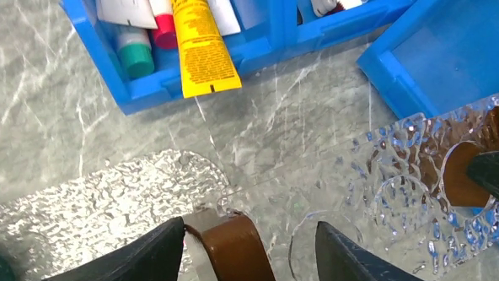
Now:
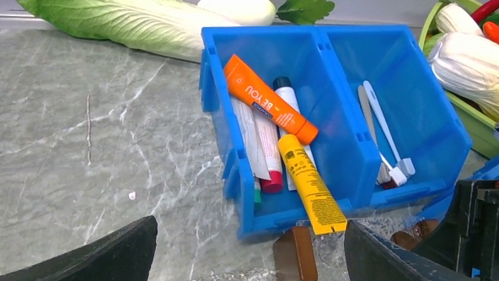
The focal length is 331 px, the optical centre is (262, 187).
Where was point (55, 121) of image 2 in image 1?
out of view
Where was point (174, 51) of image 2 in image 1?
out of view
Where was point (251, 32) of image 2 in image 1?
out of view
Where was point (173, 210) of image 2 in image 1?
[42, 91]
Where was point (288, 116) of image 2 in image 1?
out of view
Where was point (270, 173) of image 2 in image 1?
[158, 18]
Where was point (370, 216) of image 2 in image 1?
[313, 62]
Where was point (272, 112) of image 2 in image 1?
out of view
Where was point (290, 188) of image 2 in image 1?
hidden
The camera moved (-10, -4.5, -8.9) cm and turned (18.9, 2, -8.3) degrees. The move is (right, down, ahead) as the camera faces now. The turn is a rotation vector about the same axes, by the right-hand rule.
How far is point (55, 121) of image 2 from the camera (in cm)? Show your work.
In image 1: out of view, so can't triangulate
Depth: about 41.6 cm
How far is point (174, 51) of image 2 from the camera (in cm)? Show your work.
In image 1: out of view, so can't triangulate
Depth: about 47.0 cm
